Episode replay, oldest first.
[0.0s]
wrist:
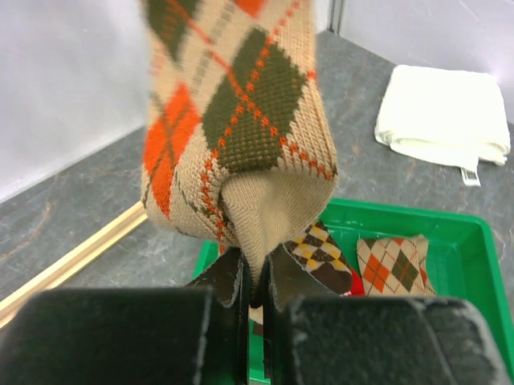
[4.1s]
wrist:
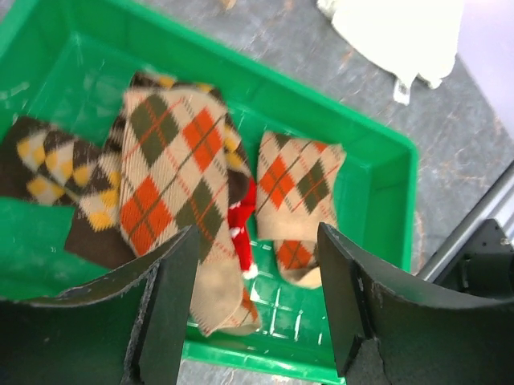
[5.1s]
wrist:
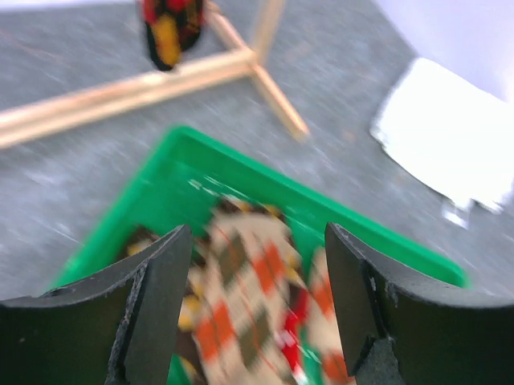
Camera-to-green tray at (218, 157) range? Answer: ~34.6 cm
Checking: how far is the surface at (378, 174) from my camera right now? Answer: ~45.8 cm
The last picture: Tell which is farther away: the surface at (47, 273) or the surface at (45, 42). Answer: the surface at (45, 42)
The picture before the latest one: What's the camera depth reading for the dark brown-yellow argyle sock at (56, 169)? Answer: ~21.2 cm
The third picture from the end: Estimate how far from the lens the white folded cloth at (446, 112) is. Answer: ~56.3 cm
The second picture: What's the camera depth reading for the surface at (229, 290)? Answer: ~21.7 cm
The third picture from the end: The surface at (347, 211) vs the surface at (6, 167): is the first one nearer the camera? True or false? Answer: true
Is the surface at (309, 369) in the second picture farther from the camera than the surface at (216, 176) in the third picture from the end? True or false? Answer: true
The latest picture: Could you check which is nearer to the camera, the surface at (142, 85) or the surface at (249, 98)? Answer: the surface at (142, 85)
